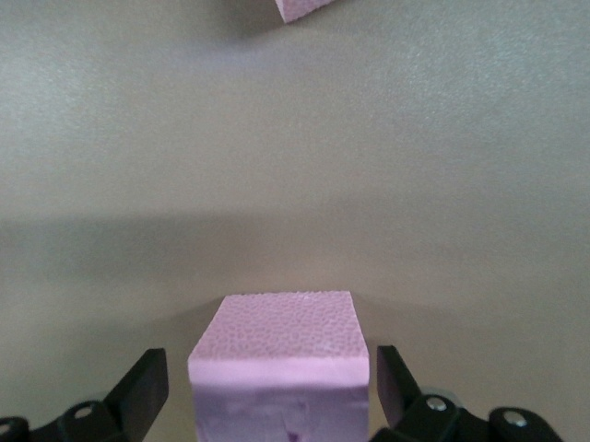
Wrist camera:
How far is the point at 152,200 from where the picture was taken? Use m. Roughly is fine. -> around 0.17 m
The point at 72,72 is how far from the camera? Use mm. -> around 157 mm
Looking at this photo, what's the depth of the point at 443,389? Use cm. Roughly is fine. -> around 18 cm
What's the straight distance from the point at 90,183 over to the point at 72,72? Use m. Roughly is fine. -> around 0.05 m
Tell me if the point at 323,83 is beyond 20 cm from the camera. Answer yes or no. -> no
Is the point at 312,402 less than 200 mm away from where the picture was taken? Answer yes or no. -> yes
